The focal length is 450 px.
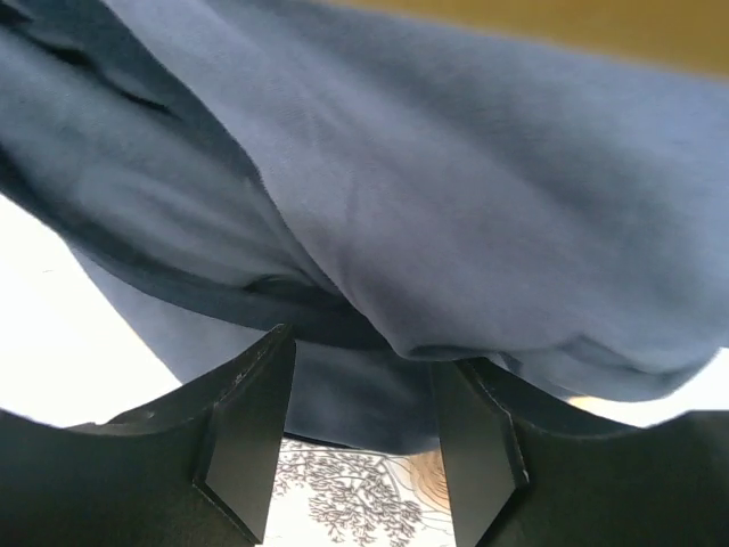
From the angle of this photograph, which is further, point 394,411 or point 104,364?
point 104,364

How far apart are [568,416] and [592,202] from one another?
0.044 metres

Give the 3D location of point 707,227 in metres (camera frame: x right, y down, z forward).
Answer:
(0.066, -0.010, 0.085)

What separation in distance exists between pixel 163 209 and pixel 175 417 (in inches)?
3.45

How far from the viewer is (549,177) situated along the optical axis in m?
0.093

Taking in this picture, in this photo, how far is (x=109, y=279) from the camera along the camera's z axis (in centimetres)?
15.5

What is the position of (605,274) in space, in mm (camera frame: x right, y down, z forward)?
(50, -1, 92)

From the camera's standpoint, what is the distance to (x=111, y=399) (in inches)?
8.51

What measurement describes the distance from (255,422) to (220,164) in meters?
0.079

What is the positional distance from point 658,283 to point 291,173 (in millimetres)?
85

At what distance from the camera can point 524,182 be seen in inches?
3.71

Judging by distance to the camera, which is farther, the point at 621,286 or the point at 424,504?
the point at 424,504

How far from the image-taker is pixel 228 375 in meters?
0.099

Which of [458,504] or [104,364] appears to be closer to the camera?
[458,504]

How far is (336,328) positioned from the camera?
15.1 cm

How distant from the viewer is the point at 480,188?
0.097 metres

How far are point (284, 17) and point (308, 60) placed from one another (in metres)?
0.013

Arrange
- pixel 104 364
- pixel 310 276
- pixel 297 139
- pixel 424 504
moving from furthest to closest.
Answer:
1. pixel 104 364
2. pixel 424 504
3. pixel 310 276
4. pixel 297 139

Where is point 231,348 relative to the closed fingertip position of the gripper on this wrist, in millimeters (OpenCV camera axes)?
(-48, 7, 18)

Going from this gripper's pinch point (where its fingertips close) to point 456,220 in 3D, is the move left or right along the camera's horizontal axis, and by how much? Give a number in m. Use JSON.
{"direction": "right", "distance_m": 0.022}

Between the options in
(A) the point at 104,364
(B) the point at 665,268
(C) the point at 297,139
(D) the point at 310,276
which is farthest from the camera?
(A) the point at 104,364

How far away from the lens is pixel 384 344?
0.493ft

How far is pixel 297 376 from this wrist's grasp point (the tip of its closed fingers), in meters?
0.029

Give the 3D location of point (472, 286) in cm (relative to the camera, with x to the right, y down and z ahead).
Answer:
(2.4, 0.2, 10.0)

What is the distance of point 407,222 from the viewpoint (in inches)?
4.06

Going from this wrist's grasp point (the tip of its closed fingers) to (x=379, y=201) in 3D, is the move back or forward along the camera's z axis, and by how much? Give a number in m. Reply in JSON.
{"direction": "back", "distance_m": 0.045}
